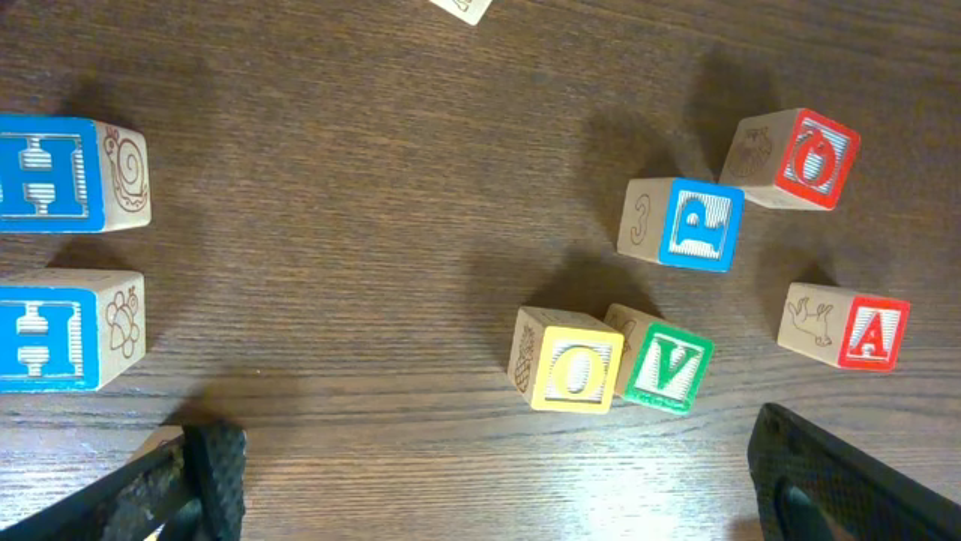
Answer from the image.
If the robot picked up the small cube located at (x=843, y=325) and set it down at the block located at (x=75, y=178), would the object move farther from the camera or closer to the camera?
closer
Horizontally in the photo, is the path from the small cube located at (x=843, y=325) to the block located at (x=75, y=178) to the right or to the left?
left
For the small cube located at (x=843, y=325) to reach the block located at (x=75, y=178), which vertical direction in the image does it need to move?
up
